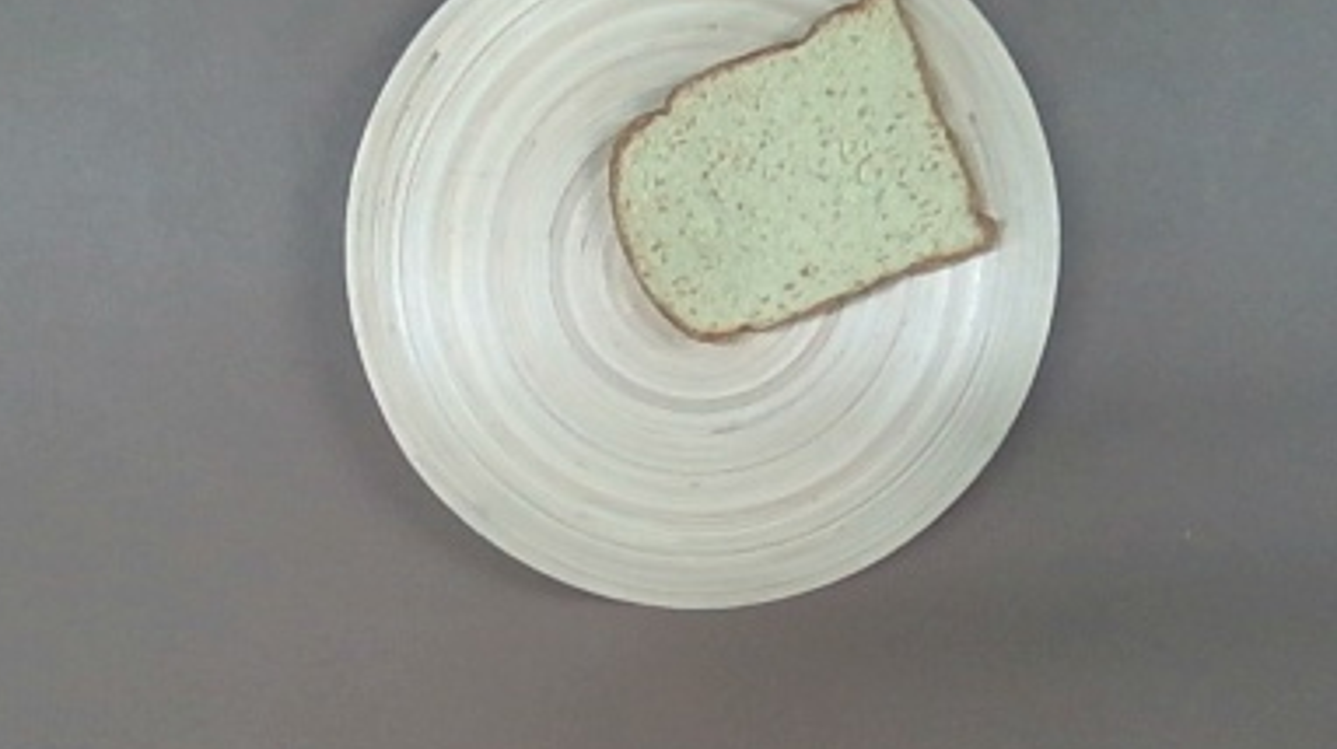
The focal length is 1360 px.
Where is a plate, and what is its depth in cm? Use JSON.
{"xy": [642, 463], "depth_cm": 61.3}
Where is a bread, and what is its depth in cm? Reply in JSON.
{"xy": [796, 176], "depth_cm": 56.8}
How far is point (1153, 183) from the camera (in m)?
0.606
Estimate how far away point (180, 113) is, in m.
0.606
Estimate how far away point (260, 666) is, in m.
0.653
